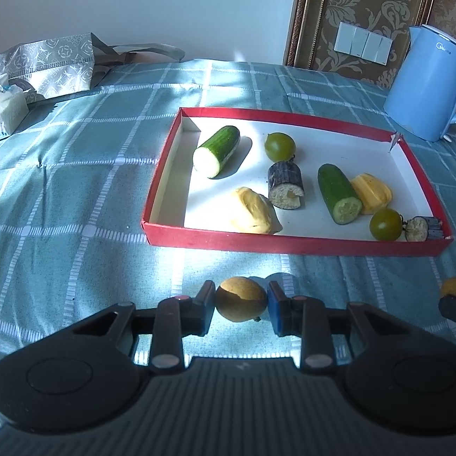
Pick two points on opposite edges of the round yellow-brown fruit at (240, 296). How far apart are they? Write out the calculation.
True span ≈ 2.6 cm
Opposite edges: (240, 276), (240, 321)
Span in pixels = 321 − 276 = 45 px
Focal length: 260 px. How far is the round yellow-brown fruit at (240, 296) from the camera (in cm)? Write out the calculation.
Depth = focal length × true span ÷ span in pixels = 260 × 2.6 ÷ 45 = 15.0 cm
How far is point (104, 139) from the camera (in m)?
0.304
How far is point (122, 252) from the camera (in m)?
0.210
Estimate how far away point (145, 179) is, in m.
0.266
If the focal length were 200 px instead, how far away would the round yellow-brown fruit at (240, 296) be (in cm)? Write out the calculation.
Depth = focal length × true span ÷ span in pixels = 200 × 2.6 ÷ 45 = 11.6 cm
